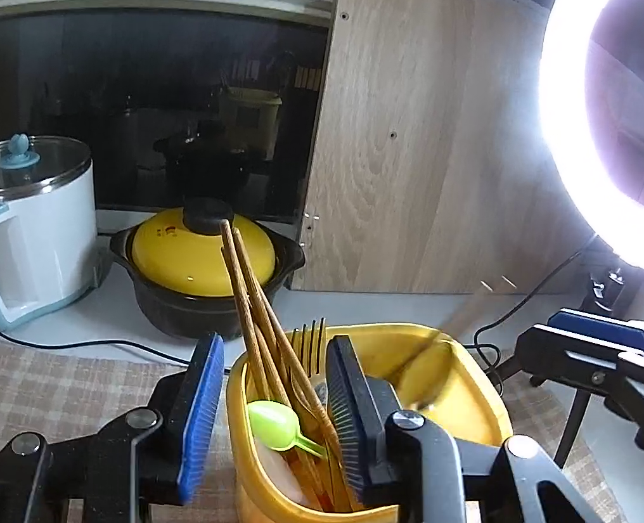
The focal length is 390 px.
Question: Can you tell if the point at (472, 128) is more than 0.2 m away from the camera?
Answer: Yep

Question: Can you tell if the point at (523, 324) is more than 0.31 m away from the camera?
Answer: Yep

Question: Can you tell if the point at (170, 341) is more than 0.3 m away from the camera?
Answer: Yep

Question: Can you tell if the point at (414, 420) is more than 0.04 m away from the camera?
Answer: Yep

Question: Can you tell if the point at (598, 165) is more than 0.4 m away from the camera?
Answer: Nope

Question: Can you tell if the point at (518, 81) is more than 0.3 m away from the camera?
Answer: Yep

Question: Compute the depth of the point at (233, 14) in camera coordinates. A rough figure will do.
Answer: Around 0.40 m.

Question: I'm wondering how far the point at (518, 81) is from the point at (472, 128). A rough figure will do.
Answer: Straight line: 0.10 m.

